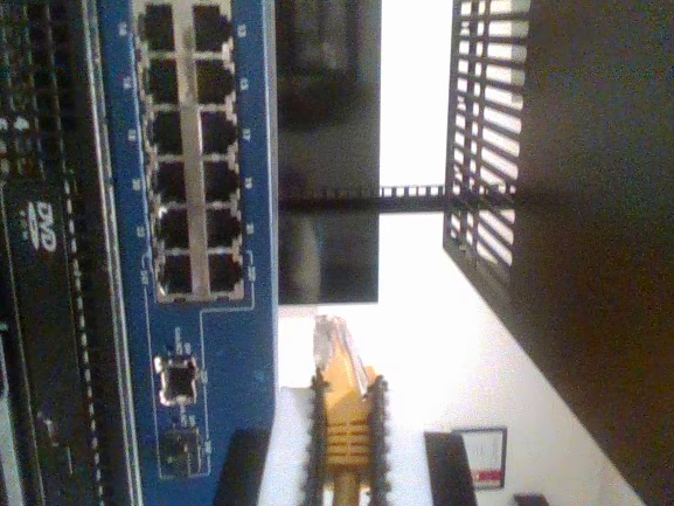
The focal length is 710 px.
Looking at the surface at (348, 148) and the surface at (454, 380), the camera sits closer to the surface at (348, 148).
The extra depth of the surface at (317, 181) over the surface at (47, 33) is 0.835 metres.
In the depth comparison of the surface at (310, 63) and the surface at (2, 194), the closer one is the surface at (2, 194).
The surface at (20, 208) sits 0.193 metres from the camera.
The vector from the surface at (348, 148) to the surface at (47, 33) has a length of 0.836 metres.
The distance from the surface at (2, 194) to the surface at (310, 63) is 0.799 metres.
